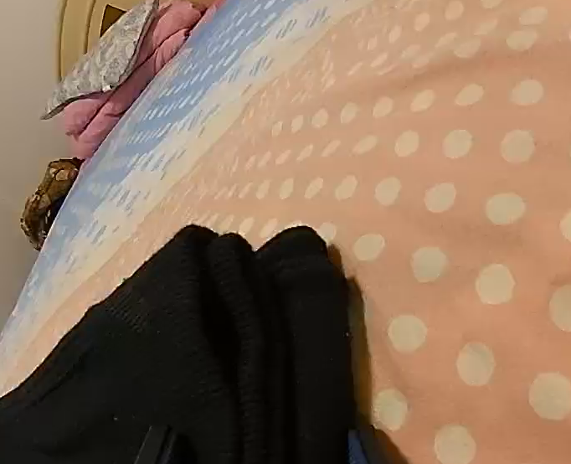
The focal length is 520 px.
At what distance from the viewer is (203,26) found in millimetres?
1260

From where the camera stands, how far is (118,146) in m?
1.09

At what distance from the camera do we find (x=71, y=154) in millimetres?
2106

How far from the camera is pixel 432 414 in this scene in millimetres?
107

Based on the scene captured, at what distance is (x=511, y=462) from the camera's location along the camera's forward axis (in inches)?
3.44

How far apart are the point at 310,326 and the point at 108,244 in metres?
0.46

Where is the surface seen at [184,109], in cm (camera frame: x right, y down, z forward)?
(-13.3, -16.7, 67.3)

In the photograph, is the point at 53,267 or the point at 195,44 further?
the point at 195,44

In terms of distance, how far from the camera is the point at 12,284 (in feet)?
6.56

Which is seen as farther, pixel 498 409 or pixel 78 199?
pixel 78 199

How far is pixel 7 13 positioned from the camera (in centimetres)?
174.8

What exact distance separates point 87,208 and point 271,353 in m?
0.87

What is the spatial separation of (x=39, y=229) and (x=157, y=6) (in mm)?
1004

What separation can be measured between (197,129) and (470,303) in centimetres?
45.6

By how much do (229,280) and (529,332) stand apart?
0.09 meters

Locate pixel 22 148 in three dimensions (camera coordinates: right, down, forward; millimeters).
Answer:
(-1168, -408, 2093)

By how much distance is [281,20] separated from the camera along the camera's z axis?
1.804 ft

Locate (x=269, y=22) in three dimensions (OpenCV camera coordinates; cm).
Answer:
(-1.7, -25.9, 59.9)

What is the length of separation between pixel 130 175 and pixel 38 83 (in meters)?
1.57

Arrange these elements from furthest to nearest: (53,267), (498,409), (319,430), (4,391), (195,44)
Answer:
(195,44) > (53,267) > (4,391) > (319,430) > (498,409)

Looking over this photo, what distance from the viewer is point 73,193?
4.478 feet

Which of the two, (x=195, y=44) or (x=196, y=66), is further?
(x=195, y=44)

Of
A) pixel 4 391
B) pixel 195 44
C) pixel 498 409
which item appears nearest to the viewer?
pixel 498 409
